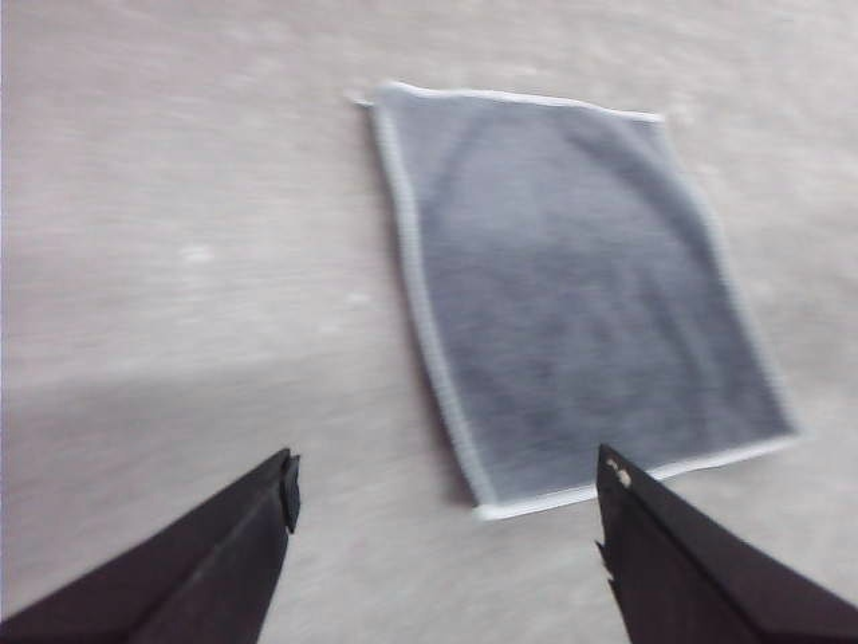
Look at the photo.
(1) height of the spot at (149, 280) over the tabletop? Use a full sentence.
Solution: Relative to the tabletop, the height of the spot at (149, 280) is 0.0 cm.
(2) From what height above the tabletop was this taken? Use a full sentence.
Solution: The camera is 27.7 cm above the tabletop.
